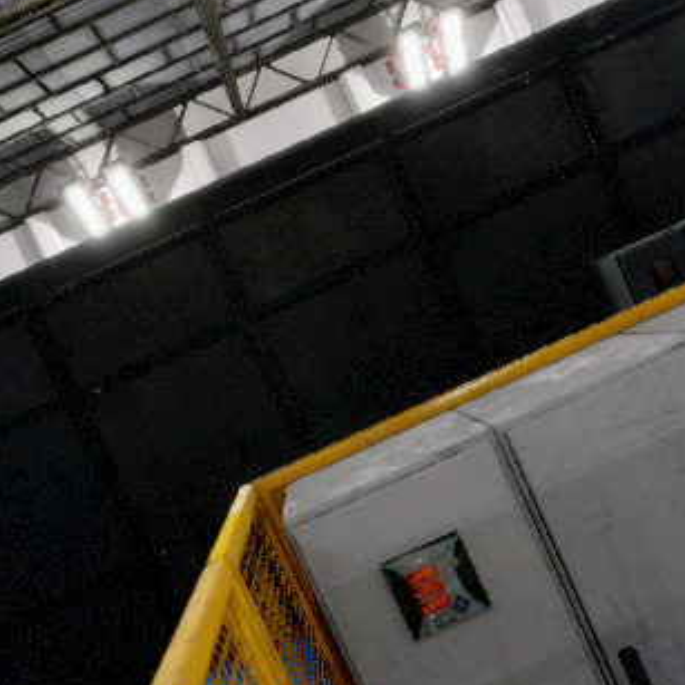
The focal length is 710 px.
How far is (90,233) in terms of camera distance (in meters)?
16.6

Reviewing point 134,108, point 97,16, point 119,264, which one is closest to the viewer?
point 119,264

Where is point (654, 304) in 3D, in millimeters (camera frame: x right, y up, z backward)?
(1218, 143, -2861)

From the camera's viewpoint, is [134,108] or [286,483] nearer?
[286,483]

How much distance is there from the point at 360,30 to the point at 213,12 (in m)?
6.63

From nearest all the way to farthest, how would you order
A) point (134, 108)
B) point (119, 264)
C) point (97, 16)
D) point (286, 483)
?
point (286, 483) → point (119, 264) → point (97, 16) → point (134, 108)

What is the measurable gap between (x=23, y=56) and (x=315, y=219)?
8.11 meters

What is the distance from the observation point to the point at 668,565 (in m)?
2.15

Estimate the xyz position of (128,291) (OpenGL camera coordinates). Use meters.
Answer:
(-2.21, 0.52, -7.28)

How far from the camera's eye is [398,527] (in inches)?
83.1

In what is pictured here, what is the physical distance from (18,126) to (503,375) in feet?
48.1

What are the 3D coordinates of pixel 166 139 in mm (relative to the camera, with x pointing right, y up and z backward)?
(-4201, 4775, -16976)

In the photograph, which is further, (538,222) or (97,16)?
(97,16)

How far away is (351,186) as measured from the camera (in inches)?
292

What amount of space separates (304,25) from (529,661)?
650 inches

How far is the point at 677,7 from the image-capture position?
296 inches

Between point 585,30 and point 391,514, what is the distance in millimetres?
6882

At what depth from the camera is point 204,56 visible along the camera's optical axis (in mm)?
15601

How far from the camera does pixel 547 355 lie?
2838 millimetres

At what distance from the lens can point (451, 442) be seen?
7.18ft

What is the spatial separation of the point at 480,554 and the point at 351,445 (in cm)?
81

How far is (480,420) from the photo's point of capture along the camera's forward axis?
7.63 ft
